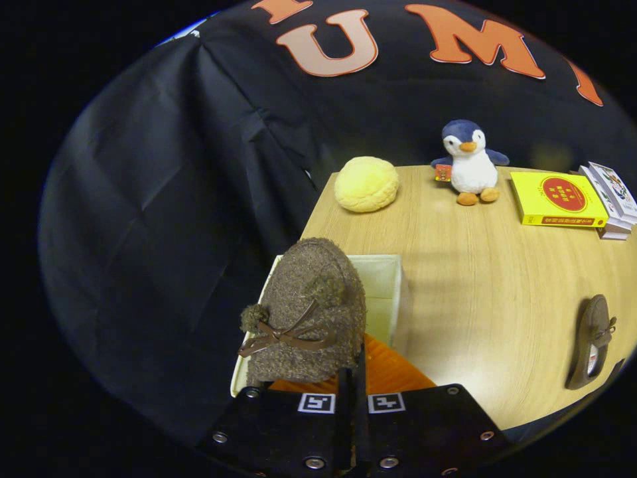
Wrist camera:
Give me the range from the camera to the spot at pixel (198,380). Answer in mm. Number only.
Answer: 555
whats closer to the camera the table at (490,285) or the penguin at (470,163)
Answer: table
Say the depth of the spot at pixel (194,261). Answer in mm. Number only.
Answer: 660
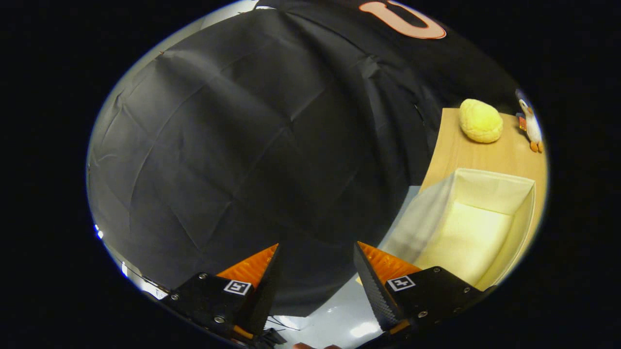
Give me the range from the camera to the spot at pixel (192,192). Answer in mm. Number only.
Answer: 424
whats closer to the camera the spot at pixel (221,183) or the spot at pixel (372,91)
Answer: spot at pixel (221,183)
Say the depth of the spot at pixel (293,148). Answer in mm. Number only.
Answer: 534
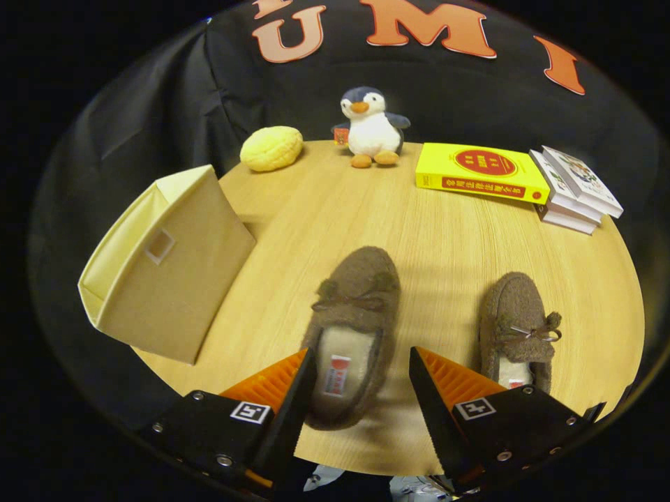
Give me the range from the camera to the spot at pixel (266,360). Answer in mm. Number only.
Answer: 242
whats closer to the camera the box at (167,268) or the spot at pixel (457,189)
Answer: box at (167,268)
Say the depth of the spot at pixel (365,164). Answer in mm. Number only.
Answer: 439
